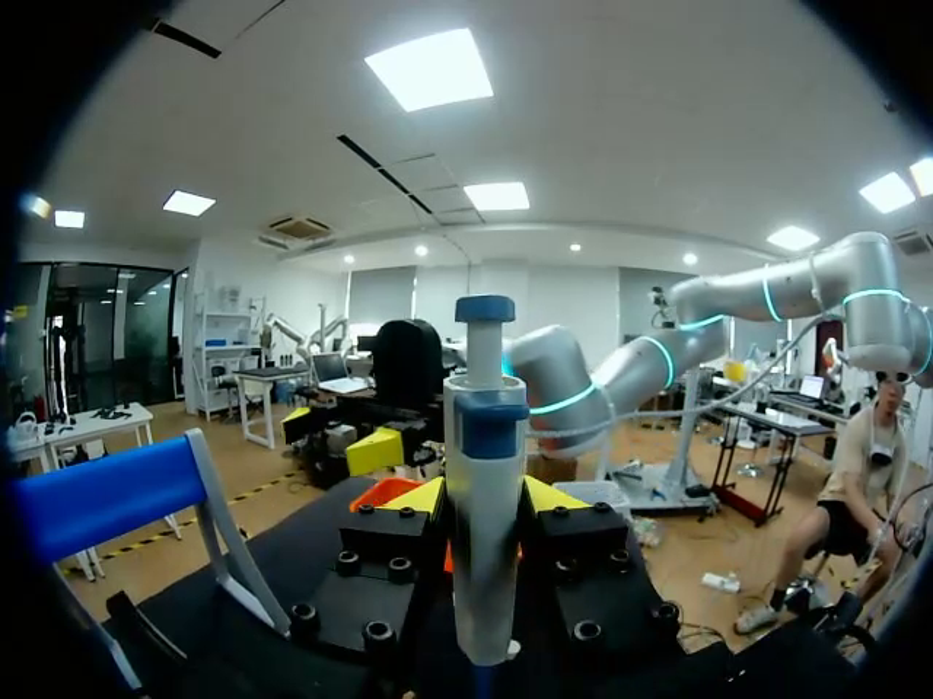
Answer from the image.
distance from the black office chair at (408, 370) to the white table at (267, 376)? It's about 2971 millimetres.
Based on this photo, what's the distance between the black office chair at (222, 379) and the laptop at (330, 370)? Roughly 2481 millimetres in a straight line.
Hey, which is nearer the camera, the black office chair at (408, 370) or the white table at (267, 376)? It looks like the black office chair is nearer.
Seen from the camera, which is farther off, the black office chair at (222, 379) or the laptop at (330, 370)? Farther: the black office chair
